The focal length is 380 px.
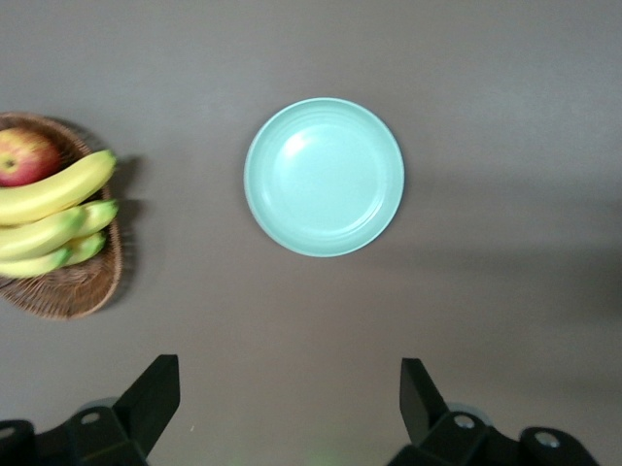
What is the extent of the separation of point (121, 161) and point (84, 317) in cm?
24.9

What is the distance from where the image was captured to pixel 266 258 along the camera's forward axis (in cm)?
52.8

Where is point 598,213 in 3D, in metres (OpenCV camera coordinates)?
(0.377, -0.032, 0.495)

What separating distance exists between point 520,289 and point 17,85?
0.723m

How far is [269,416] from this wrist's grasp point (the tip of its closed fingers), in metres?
0.488

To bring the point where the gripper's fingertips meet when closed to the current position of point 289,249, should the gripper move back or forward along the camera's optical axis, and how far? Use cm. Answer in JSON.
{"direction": "forward", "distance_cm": 33.3}

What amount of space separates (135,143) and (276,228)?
0.218m

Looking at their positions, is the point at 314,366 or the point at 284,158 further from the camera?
the point at 314,366

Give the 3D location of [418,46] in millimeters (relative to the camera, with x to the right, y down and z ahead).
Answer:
(126, -231, 452)

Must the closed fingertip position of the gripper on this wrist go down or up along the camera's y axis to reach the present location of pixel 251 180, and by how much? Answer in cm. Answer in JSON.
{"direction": "up", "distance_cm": 13.5}

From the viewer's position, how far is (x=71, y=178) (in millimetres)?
437

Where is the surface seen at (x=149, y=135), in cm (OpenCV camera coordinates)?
(-21.6, -13.4, 49.1)

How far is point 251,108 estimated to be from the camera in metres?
0.478

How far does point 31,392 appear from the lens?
60.1cm

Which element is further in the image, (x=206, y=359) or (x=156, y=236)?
(x=206, y=359)

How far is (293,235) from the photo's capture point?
503 mm

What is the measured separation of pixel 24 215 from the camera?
432 millimetres

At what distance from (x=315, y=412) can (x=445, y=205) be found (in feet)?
1.221

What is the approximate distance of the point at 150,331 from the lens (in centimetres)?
56.5

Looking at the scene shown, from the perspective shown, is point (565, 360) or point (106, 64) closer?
point (106, 64)

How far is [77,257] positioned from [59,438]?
17.74 inches

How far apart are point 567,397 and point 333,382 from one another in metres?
0.353

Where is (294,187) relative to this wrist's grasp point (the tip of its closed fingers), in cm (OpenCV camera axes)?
(-1.5, -12.7, 33.2)

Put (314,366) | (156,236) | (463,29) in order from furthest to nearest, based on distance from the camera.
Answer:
(314,366)
(156,236)
(463,29)

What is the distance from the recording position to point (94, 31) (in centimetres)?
46.1

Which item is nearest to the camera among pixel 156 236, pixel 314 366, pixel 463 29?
pixel 463 29

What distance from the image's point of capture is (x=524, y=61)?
0.452m
